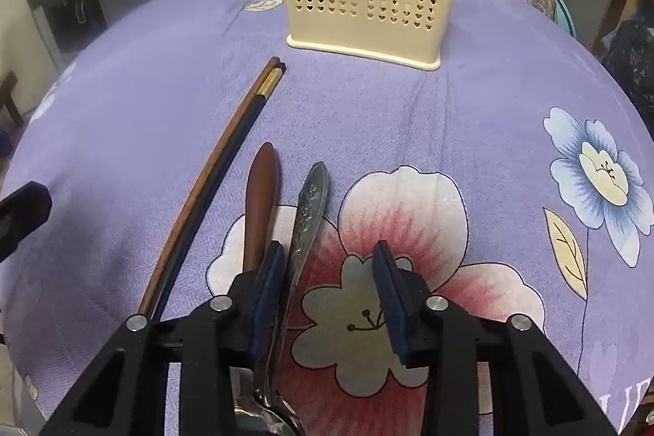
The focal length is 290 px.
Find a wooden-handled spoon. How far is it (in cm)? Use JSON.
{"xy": [262, 201], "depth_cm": 13.3}
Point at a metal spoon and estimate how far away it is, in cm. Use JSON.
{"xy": [306, 220], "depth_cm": 13.0}
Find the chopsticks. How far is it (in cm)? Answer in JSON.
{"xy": [229, 149], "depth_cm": 16.2}
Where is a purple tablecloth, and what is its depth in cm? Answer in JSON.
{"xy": [469, 116], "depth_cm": 18.3}
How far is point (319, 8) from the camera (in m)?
0.202
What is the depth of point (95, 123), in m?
0.186
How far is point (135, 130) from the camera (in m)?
0.178
